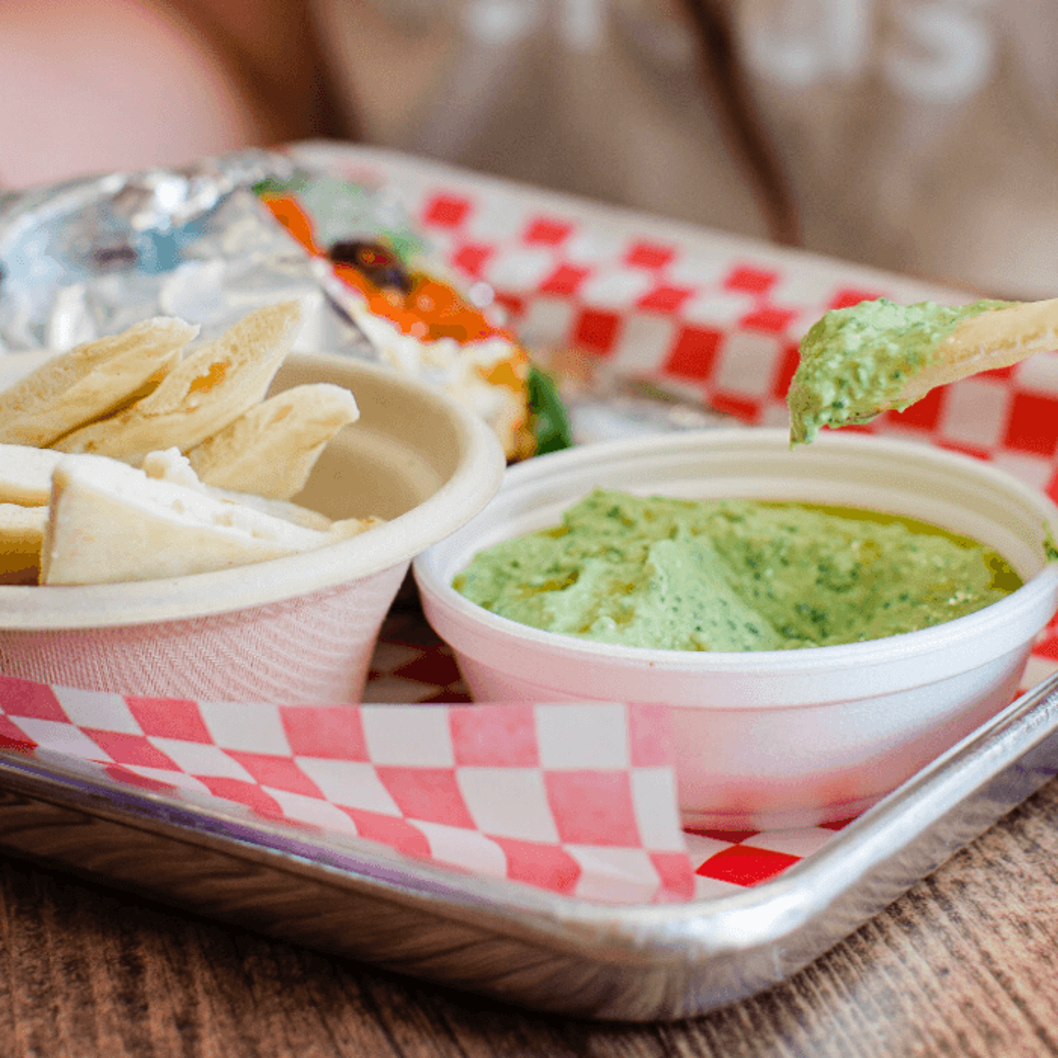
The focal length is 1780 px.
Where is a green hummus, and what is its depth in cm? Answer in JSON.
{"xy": [732, 576], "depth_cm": 34.0}
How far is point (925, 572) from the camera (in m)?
0.34
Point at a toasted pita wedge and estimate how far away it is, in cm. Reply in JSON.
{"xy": [151, 528], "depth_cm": 28.3}
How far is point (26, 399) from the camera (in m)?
0.33
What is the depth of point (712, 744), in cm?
30.7
